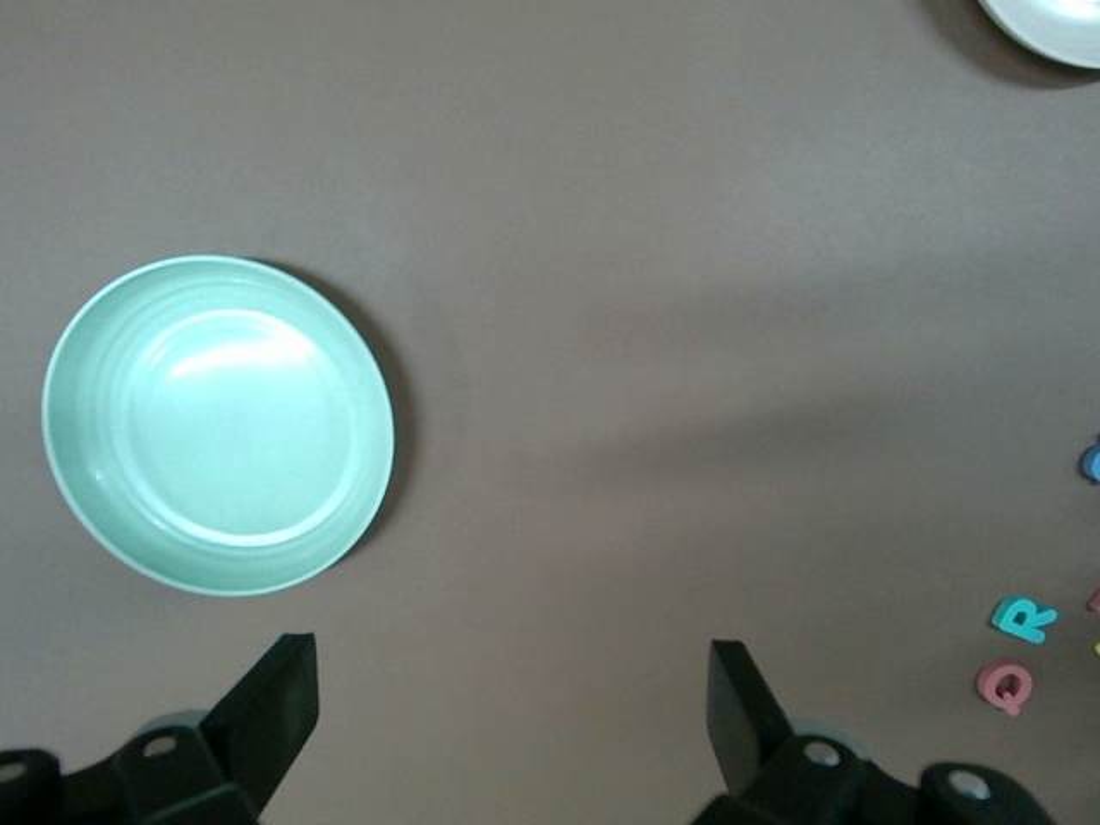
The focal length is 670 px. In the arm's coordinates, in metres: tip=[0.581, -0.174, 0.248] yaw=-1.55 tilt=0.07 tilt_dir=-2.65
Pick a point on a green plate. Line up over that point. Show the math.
Green plate: at (219, 413)
Where the gripper would land: (525, 459)
Offset right in the image ≈ -0.184 m
Offset up in the image ≈ 0.035 m
Image right, in the arm's axes = (cos(yaw), sin(yaw)) = (cos(-1.55), sin(-1.55)) = (0.021, -1.000)
Image up, in the arm's axes = (-sin(yaw), cos(yaw)) = (1.000, 0.021)
Move = offset right × image right + offset up × image up = -0.184 × (0.021, -1.000) + 0.035 × (1.000, 0.021) = (0.031, 0.185) m
Goal = tip + move = (0.581, -0.174) + (0.031, 0.185) = (0.612, 0.011) m
Length of the move = √(0.031² + 0.185²) = 0.188 m
Lined up before the move (within 0.02 m)? 0.188 ≥ 0.02, so no
